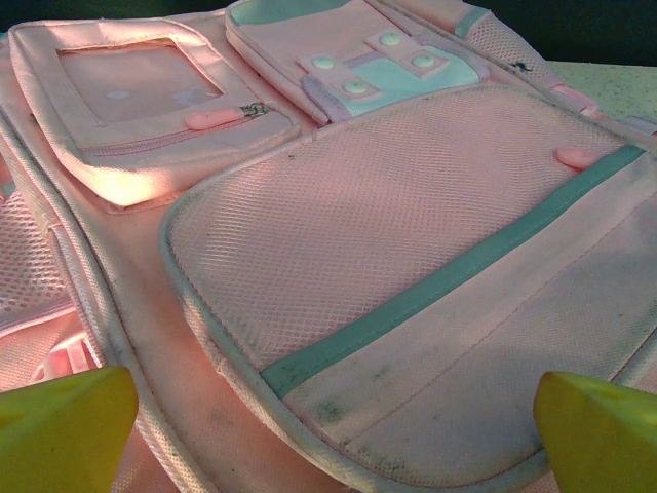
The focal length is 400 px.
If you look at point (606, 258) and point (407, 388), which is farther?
point (606, 258)

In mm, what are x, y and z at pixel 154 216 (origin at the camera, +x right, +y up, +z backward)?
(-72, 12, -165)

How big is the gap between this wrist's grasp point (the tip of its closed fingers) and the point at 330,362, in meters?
0.017

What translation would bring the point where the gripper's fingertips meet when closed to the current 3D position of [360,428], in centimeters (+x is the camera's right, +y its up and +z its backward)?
(0.7, -1.1, -0.6)

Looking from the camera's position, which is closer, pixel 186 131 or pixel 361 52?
pixel 186 131

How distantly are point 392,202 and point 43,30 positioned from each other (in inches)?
8.97

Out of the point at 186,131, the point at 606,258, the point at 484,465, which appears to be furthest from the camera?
the point at 186,131

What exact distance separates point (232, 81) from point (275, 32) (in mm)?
67

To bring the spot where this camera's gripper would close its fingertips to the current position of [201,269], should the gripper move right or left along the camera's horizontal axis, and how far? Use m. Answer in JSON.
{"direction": "left", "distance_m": 0.043}

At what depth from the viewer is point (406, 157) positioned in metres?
0.184

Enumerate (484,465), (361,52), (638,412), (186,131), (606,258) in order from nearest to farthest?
(638,412) → (484,465) → (606,258) → (186,131) → (361,52)

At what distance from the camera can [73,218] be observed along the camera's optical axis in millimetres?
147

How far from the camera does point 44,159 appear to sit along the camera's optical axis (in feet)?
0.551

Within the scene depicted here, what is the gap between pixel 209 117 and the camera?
206mm

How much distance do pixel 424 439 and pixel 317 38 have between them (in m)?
0.266

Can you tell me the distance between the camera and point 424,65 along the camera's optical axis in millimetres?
260

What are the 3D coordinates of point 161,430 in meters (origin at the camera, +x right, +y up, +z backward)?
(-0.045, -0.050, -0.108)

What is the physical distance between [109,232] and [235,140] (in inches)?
2.80

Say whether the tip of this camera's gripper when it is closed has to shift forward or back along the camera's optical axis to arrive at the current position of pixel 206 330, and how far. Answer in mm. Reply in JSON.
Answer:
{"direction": "forward", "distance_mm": 24}

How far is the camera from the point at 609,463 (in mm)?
70

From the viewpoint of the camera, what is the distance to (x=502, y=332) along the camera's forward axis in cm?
12.2

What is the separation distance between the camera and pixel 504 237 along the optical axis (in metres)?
0.150

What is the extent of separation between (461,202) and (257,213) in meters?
0.084

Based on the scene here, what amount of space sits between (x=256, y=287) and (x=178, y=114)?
0.414ft

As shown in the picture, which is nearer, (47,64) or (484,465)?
(484,465)

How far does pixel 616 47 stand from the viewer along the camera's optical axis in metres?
0.437

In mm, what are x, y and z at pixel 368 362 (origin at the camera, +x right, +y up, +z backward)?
(11, -32, -111)
